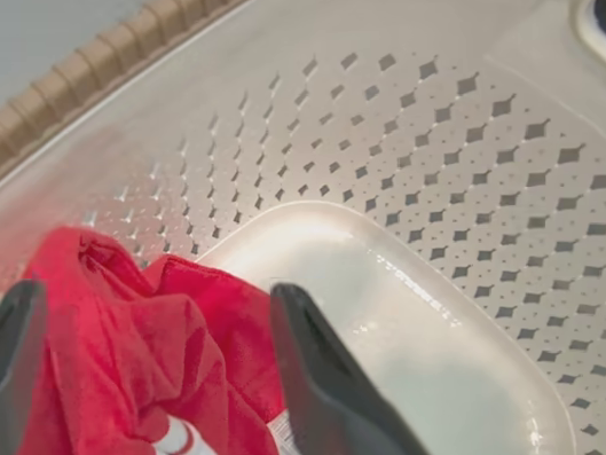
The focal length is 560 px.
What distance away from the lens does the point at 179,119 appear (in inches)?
7.94

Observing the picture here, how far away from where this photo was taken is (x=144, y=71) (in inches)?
6.76

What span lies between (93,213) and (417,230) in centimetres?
14.7

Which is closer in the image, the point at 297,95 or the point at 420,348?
the point at 297,95

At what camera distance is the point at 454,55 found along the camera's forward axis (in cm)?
21.0

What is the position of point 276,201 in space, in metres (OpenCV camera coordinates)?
(-0.013, -0.013, 0.286)

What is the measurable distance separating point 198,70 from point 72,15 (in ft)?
0.648

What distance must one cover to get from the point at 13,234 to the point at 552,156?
0.587 feet

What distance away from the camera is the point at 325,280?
287 millimetres

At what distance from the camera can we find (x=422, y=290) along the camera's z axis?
0.290 metres

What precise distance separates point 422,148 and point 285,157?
5.4 centimetres

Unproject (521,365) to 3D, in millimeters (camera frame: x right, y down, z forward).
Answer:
(96, 62, 277)

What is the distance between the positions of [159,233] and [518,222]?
0.139 meters

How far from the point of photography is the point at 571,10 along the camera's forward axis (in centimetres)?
18.7

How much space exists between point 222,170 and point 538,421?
18.0cm

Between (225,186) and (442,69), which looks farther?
(225,186)

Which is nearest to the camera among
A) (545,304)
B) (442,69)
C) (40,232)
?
(40,232)

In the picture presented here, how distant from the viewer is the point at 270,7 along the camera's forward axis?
19.0 centimetres

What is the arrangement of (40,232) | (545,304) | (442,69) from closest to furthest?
(40,232), (442,69), (545,304)

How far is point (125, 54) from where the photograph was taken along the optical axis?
16.0cm

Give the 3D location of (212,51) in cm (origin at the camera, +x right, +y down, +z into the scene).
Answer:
(-2.9, -5.7, 18.8)

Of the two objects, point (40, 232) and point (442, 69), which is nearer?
point (40, 232)

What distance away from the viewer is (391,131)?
0.801ft
